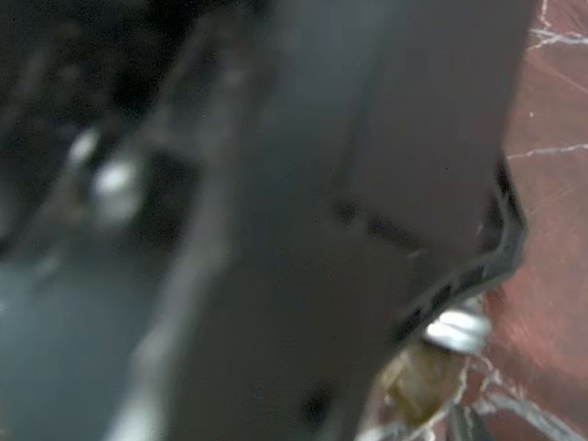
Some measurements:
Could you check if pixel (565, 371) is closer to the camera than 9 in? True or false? True
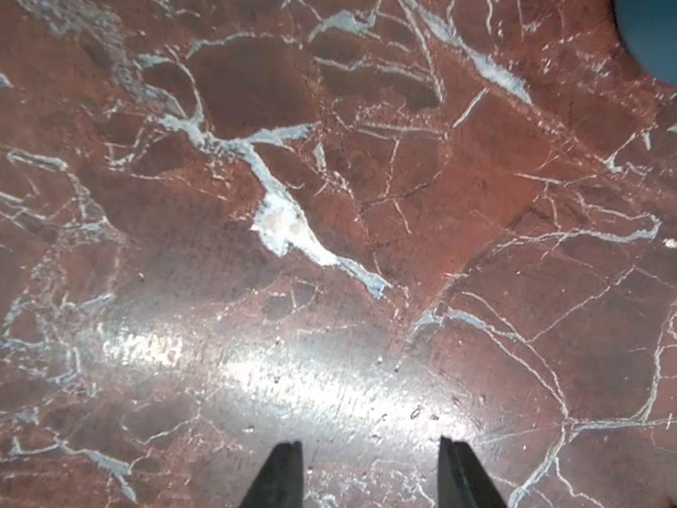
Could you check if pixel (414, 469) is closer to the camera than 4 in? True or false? False
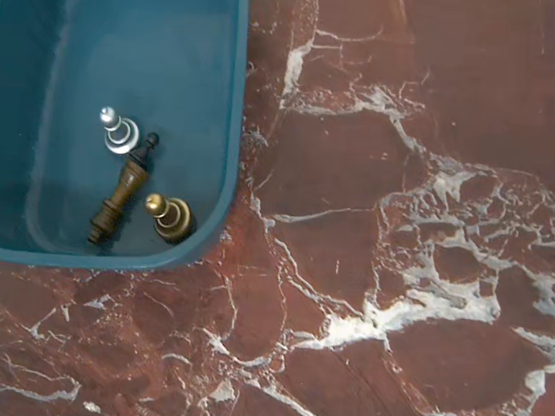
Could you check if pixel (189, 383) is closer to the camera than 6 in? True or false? False
